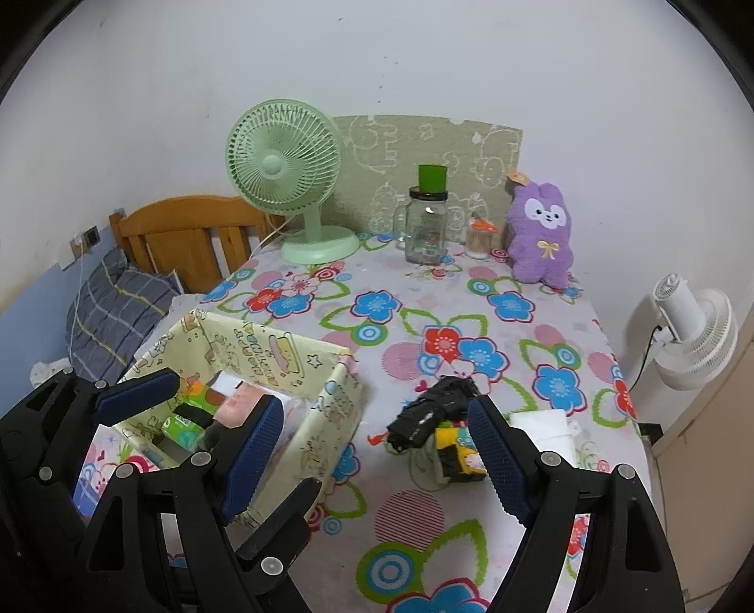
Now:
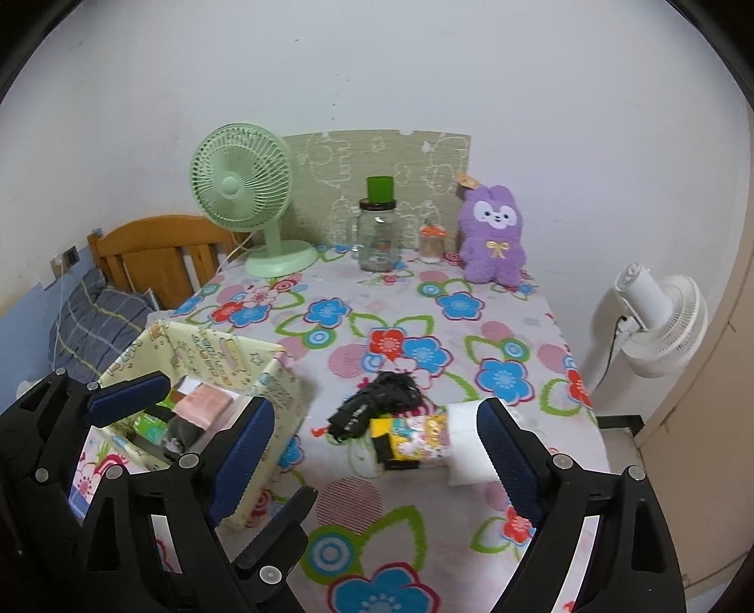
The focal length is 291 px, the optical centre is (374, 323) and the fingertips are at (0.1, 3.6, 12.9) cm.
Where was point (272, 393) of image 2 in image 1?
[337, 402]
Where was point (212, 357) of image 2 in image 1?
[257, 354]
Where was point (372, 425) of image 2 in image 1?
[437, 435]
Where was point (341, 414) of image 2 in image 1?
[405, 423]
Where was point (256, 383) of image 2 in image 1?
[323, 393]
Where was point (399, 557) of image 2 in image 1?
[461, 572]
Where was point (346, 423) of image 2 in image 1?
[411, 432]
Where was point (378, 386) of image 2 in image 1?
[443, 393]
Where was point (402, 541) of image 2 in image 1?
[464, 556]
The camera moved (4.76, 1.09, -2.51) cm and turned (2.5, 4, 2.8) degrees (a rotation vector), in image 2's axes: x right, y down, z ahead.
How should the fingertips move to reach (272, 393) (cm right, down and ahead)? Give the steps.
In image 1: (337, 402)
Lens distortion: too large to triangulate
Depth ≈ 23.1 cm
Right of the camera ≈ -8.7 cm
Down from the camera ≈ 5.9 cm
From the fingertips = (right, down, depth) − fingertips = (-8.7, 5.9, 23.1) − (0.1, 3.6, 12.9) = (-8.8, 2.3, 10.2) cm
Between the fingers? no
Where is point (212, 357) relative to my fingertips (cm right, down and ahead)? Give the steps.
In image 1: (257, 354)
Lens distortion: too large to triangulate
Depth ≈ 28.5 cm
Right of the camera ≈ -18.0 cm
Down from the camera ≈ 3.7 cm
From the fingertips = (right, down, depth) − fingertips = (-18.0, 3.7, 28.5) − (0.1, 3.6, 12.9) = (-18.1, 0.1, 15.6) cm
Between the fingers? no
